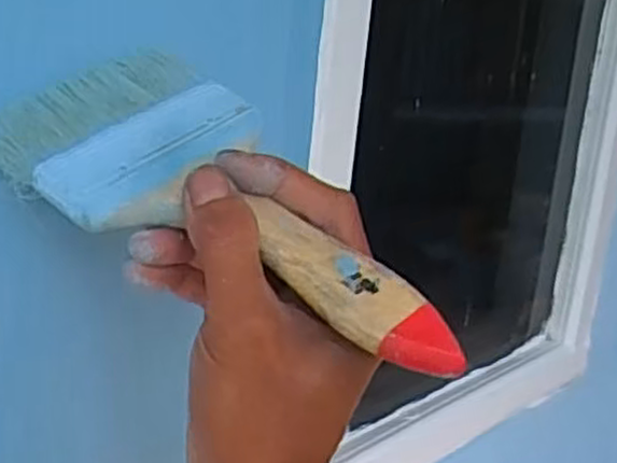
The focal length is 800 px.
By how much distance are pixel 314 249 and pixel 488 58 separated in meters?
0.742

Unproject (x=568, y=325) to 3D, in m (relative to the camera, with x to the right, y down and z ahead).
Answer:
(0.298, 0.109, 0.937)

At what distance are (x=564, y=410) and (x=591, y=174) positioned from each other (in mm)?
458

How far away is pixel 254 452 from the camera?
265 millimetres

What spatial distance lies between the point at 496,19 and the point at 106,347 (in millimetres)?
709

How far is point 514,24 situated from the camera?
3.057 ft

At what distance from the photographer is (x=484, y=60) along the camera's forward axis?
963 millimetres

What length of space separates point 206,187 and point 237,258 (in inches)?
1.21

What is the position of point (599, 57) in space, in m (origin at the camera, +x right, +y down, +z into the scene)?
(0.308, -0.185, 0.866)

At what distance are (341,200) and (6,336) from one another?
172 millimetres

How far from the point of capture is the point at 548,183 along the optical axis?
0.939m

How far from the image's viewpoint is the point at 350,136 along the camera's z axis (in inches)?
20.75

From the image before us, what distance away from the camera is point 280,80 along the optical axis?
1.497ft

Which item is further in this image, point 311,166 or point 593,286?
point 593,286

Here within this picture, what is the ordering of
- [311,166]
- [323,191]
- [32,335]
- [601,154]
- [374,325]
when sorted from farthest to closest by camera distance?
[601,154], [311,166], [32,335], [323,191], [374,325]

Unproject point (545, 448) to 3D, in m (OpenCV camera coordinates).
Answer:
(0.349, 0.320, 1.199)

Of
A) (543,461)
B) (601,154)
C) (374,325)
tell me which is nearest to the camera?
(374,325)

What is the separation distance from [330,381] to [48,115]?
0.156 meters

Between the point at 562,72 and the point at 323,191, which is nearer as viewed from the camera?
the point at 323,191

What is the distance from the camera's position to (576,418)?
121.6 centimetres

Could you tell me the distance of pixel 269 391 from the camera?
26.4 centimetres

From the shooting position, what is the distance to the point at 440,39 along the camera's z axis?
98.5cm

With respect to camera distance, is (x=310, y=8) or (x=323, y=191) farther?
(x=310, y=8)
